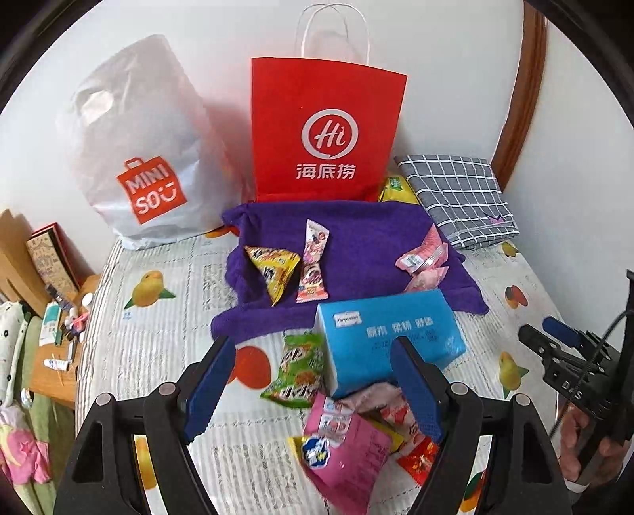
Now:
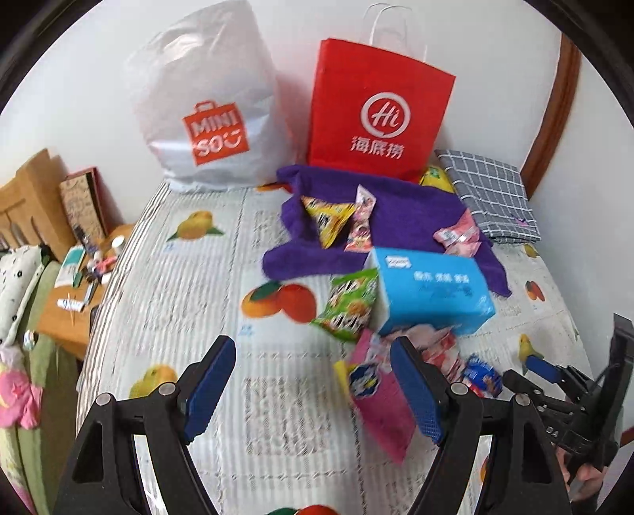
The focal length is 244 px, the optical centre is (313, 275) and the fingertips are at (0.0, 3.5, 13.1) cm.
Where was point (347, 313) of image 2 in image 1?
[294, 385]
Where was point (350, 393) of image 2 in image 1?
[303, 464]
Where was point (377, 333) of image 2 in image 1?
[330, 398]
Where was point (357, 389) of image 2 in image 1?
[310, 459]
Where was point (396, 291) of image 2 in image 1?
[345, 356]
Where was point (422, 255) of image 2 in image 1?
[377, 302]
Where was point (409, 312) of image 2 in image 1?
[361, 377]
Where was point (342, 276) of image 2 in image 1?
[294, 335]
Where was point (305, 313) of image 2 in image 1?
[260, 378]
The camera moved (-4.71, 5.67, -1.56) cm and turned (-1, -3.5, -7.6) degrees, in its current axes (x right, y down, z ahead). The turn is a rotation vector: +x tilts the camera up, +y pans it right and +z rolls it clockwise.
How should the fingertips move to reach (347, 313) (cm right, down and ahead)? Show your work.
In image 1: (294, 385)
Lens distortion: too large to triangulate
Depth by eye ≈ 22.0 cm
Right of the camera = (x - centre x) × depth / focal length = (347 - 313) × 22.0 / 244 = 3.1 cm
Down from the camera = (y - centre y) × depth / focal length = (313 - 275) × 22.0 / 244 = 3.4 cm
From the fingertips = (right, down, depth) - fingertips = (3.1, 3.4, 22.0) - (0.0, 3.5, 13.1) = (3.1, -0.1, 8.9) cm
Would closing now pinch that exact spot? no
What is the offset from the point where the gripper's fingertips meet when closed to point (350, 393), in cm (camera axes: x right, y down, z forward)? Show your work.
In image 1: (303, 464)
Lens distortion: too large to triangulate
Depth by eye ≈ 17.3 cm
Right of the camera ≈ 2.9 cm
Down from the camera ≈ 9.2 cm
From the fingertips = (right, down, depth) - fingertips = (2.9, 9.2, 17.3) - (0.0, 3.5, 13.1) = (2.9, 5.7, 4.2) cm
Would closing now pinch that exact spot? no
